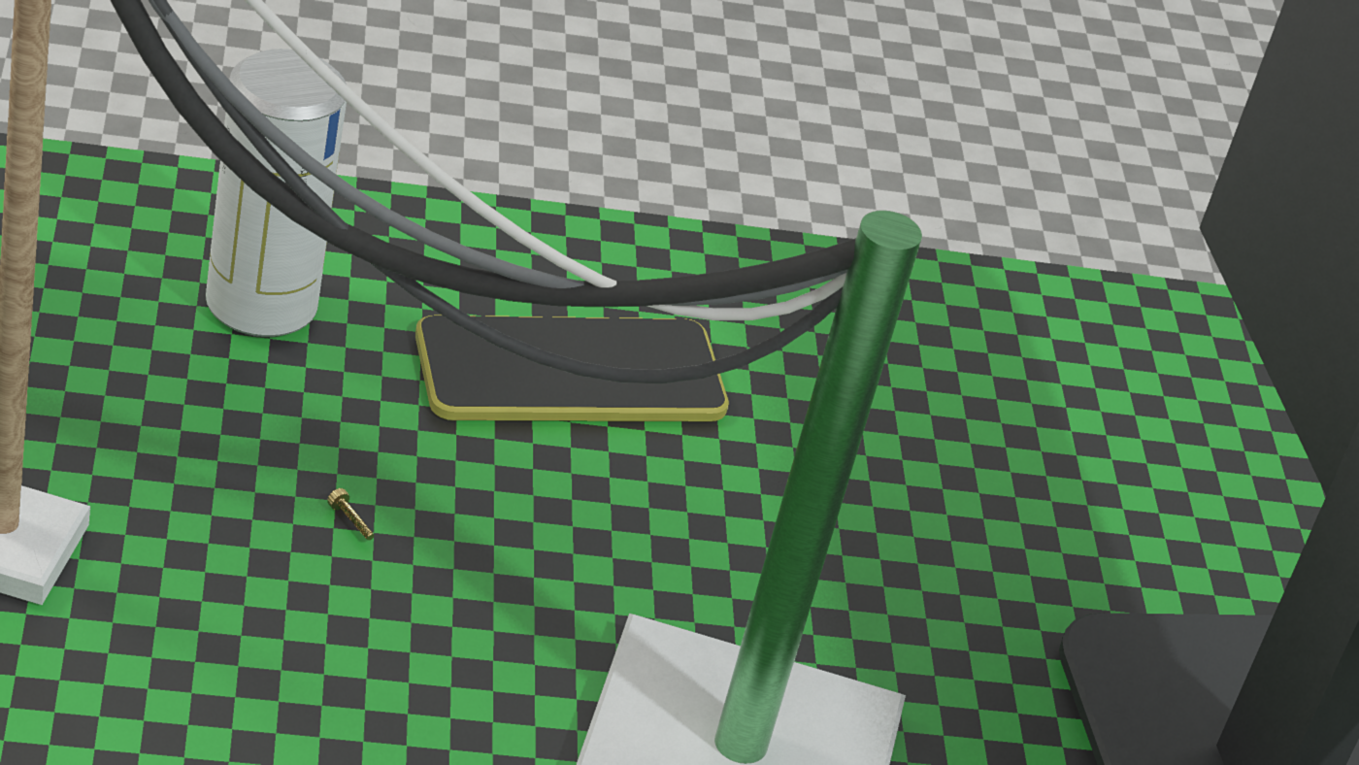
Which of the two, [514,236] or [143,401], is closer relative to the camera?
[514,236]

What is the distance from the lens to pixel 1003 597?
1365mm

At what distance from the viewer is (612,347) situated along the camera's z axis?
4.715ft

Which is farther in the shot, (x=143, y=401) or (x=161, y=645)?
(x=143, y=401)

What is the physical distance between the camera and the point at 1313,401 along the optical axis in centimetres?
128.1

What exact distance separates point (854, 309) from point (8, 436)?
369 mm

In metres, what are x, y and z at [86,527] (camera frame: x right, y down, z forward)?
(-0.256, 0.063, 1.286)

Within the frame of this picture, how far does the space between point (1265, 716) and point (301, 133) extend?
491 millimetres

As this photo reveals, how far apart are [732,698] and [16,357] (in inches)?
12.60

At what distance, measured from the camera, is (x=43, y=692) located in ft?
3.979

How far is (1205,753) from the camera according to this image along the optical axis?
129.8cm

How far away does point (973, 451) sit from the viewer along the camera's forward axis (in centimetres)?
144.1

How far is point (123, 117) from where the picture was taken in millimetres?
2769

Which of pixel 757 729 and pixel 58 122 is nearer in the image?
pixel 757 729

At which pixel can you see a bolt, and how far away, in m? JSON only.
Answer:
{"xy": [341, 503], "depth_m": 1.322}

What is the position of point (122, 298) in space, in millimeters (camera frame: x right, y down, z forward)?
(-263, -40, 1410)

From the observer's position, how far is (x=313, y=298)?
1.406 metres

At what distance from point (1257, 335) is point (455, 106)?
1.635 m
